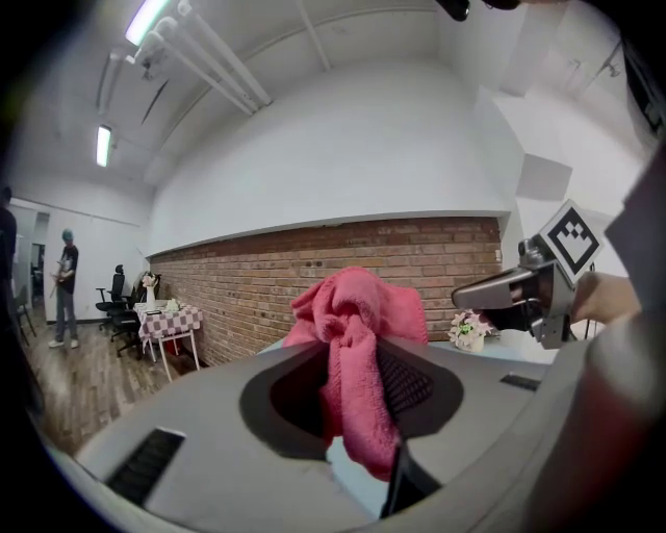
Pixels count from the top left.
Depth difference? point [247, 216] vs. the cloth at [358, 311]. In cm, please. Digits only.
84.3
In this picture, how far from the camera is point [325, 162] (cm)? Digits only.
80.4
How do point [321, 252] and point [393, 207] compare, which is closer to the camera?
point [393, 207]
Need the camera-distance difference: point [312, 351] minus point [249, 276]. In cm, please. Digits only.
-98.2
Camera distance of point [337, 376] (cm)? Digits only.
9.3
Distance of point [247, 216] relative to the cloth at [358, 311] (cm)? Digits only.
112.1
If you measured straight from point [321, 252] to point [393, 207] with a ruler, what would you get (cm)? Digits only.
47.4
